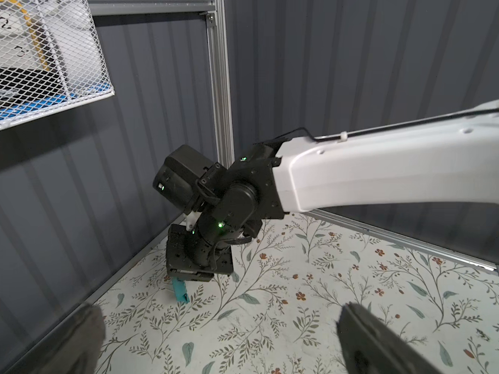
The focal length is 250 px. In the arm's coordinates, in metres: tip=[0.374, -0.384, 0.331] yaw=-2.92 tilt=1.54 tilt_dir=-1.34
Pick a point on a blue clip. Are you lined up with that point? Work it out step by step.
Blue clip: at (184, 298)
Going straight down, the gripper lands: below the image
Error right in the image ≈ -0.104 m
Error up in the image ≈ 0.234 m
Image right, in the arm's axes = (cos(yaw), sin(yaw)) = (cos(-2.92), sin(-2.92)) = (-0.976, -0.220)
Image up, in the arm's axes = (-sin(yaw), cos(yaw)) = (0.220, -0.976)
Move = error right × image right + error up × image up = -0.104 × (-0.976, -0.220) + 0.234 × (0.220, -0.976) = (0.153, -0.206) m
New position = tip + move = (0.374, -0.384) + (0.153, -0.206) = (0.527, -0.590) m
Length of the move = √(0.153² + (-0.206)²) = 0.257 m
Lined up (within 0.02 m)? 0.257 ≥ 0.02, so no
